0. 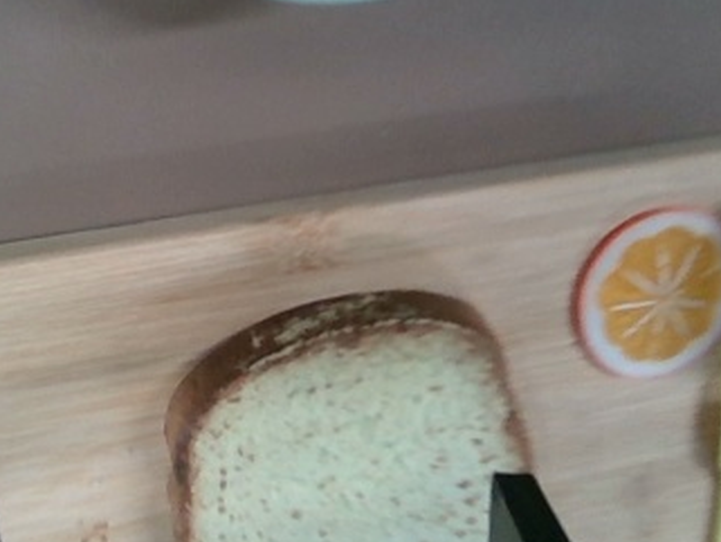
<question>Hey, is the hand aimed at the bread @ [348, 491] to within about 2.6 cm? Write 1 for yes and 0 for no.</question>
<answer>0</answer>
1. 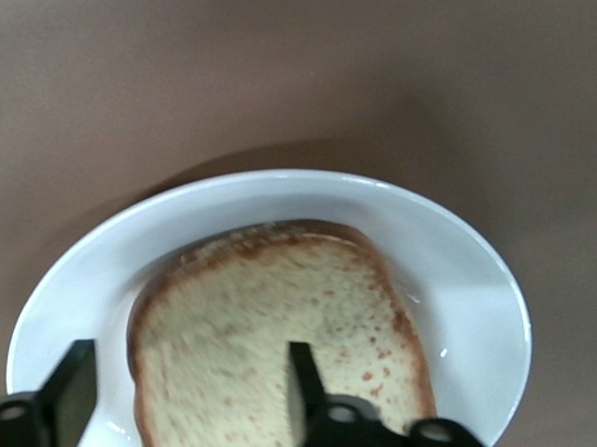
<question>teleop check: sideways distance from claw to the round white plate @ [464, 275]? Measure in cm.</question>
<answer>right by 10.3 cm</answer>
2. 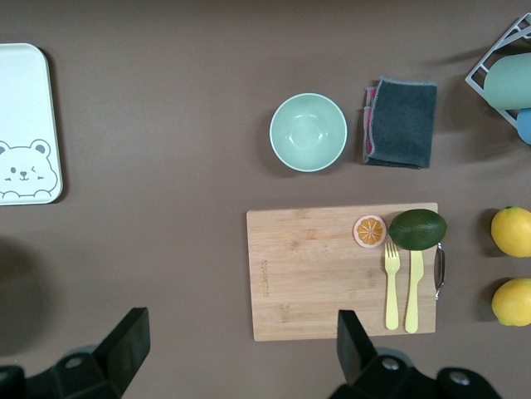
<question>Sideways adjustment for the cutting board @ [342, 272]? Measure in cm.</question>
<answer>right by 14.6 cm</answer>
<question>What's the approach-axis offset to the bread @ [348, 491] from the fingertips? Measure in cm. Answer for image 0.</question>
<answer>9.2 cm</answer>
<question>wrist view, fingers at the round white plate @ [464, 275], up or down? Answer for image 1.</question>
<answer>up</answer>
